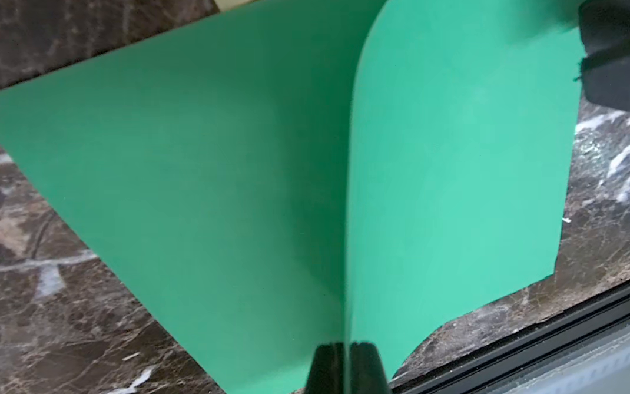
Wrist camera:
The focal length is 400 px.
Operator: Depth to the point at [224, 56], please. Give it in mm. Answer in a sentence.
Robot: Measured from the camera, the point at [224, 56] is 111mm away.
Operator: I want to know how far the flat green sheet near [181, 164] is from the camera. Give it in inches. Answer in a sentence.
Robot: In this image, the depth of the flat green sheet near [181, 164] is roughly 5.1in.
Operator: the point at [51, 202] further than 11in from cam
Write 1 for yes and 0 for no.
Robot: 0
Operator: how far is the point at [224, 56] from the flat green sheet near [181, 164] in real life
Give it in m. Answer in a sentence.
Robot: The distance from the flat green sheet near [181, 164] to the point at [224, 56] is 0.037m.
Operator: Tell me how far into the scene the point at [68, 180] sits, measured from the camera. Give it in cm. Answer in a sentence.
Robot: The range from the camera to the point at [68, 180] is 12.5cm.
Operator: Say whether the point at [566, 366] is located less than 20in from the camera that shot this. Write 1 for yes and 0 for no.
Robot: 1
